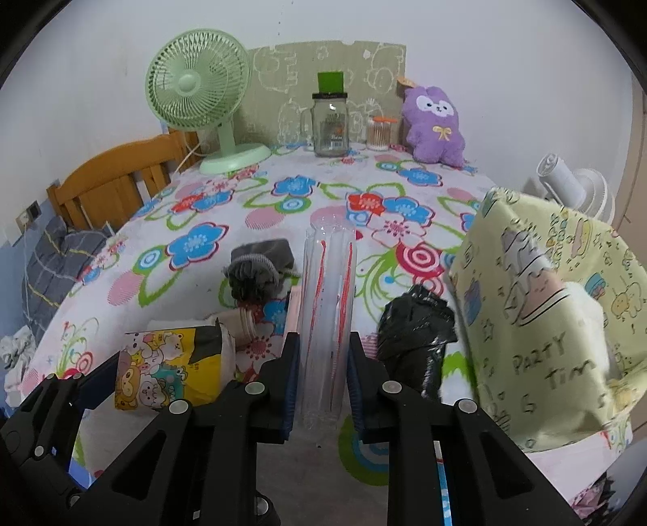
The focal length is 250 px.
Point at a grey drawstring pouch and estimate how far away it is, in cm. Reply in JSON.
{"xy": [257, 269], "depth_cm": 18.4}
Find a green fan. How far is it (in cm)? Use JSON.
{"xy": [185, 104], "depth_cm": 32.5}
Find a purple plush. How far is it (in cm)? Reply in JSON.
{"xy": [434, 136], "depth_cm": 42.2}
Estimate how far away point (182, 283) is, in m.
0.231
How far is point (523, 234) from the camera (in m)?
0.098
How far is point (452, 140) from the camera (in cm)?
42.1
